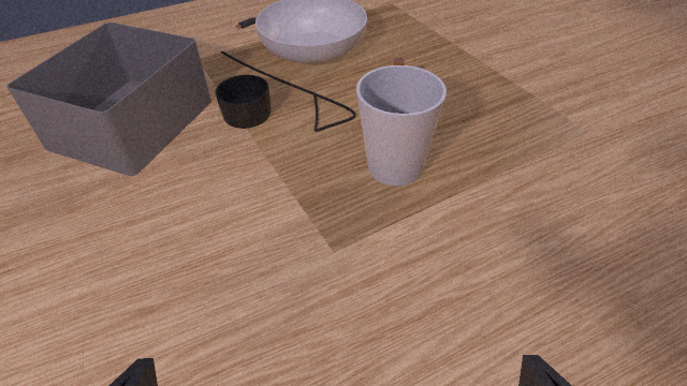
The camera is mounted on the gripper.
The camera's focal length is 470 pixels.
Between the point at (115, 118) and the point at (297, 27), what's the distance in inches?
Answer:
14 inches
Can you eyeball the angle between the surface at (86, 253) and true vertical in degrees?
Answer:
90°
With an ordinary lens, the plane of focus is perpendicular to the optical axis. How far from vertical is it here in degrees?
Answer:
46°
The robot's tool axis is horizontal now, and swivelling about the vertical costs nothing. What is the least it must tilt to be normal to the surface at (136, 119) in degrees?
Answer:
0°
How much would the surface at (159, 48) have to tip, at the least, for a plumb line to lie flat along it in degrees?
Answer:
0°
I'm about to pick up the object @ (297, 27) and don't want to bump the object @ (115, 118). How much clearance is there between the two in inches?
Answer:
4 inches
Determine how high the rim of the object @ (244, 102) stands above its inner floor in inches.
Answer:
1 inch
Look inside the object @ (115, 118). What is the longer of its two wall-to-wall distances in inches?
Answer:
6 inches
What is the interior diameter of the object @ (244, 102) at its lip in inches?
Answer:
2 inches
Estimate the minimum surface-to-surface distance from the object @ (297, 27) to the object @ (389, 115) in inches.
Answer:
6 inches
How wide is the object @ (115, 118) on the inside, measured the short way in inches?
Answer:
5 inches
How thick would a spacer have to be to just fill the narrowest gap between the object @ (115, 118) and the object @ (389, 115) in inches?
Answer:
9 inches
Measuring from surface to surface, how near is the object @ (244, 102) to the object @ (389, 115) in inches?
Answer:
5 inches
